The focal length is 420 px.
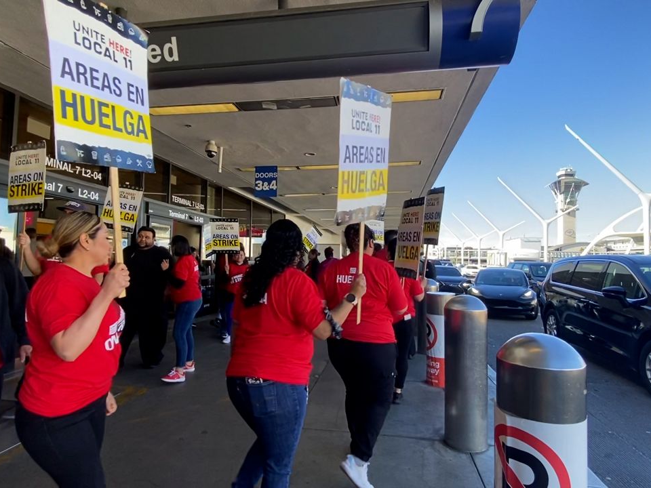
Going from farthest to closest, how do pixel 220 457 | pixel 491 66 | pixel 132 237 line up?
pixel 132 237
pixel 220 457
pixel 491 66

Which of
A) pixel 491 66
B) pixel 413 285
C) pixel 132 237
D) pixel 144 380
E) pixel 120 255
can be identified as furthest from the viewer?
pixel 132 237

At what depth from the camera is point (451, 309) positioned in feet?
12.6

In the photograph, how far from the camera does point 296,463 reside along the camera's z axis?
3.42 m

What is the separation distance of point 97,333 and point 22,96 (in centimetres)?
593

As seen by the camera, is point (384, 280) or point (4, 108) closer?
point (384, 280)

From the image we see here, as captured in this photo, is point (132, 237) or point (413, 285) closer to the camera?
point (413, 285)

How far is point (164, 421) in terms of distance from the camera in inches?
168

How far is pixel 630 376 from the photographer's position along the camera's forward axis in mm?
6237

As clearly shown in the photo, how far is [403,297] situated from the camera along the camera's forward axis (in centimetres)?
323

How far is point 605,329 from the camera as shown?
627 cm

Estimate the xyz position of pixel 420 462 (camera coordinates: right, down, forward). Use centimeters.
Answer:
(79, 181, 345)

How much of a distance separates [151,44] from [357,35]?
156cm

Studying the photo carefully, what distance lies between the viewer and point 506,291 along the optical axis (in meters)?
11.4

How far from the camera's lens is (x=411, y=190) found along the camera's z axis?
13.9 m

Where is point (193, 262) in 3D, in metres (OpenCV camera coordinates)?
(-1.79, 0.25, 5.74)

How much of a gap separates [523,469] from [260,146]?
7.41 metres

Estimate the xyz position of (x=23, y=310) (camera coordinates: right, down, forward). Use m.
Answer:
(-2.22, 0.49, 3.13)

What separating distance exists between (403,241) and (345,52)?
6.59ft

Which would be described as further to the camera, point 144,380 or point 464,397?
point 144,380

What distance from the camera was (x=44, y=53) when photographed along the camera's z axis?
186 inches

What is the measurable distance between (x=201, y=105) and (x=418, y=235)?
398 centimetres

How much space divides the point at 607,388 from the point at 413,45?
18.1 feet
